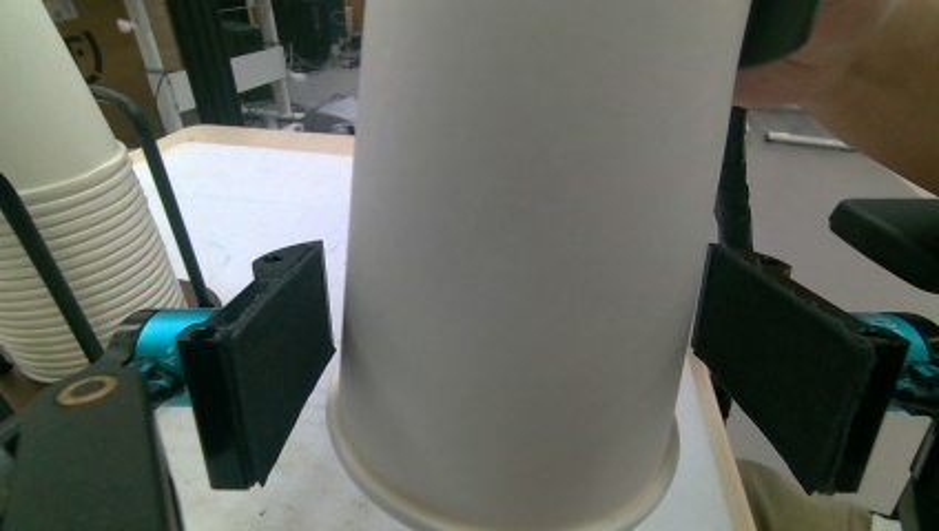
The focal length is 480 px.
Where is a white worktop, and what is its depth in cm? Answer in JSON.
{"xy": [266, 200], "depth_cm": 42.0}
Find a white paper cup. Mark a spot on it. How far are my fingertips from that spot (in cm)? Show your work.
Where the fingertips would meet: at (510, 297), depth ≈ 11.4 cm
White paper cup: at (521, 255), depth ≈ 6.9 cm
Forward = object depth − fingertip depth = 6.9 − 11.4 = -4.5 cm
Right of the fingertips ≈ -0.2 cm
Down from the fingertips ≈ -0.9 cm
Straight-line distance = √(forward² + right² + down²) = √((-4.5)² + (-0.2)² + (-0.9)²) = 4.6 cm
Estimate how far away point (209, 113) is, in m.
1.306
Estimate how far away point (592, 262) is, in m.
0.070
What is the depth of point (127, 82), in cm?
203.5
